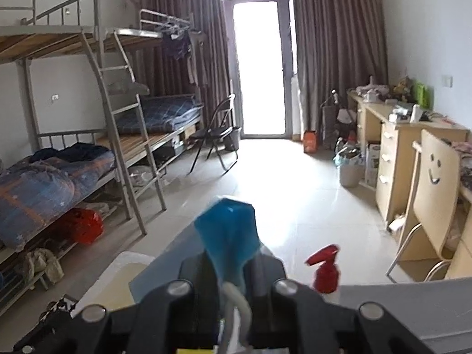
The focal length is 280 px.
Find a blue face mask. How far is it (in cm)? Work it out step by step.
Pixel: (226, 228)
Endpoints: (208, 255), (257, 235)
Size in pixels = √((257 − 208)² + (255 − 235)²) = 53 px
True size ≈ 1.8 cm
Distance = focal length × true size ÷ size in pixels = 280 × 1.8 ÷ 53 = 9.5 cm
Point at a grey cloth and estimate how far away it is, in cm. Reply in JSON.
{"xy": [337, 4], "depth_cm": 294.6}
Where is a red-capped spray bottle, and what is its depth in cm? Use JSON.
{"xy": [327, 274], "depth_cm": 25.5}
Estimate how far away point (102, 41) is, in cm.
166.4
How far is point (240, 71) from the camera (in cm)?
371.0
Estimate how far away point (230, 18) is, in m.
3.45
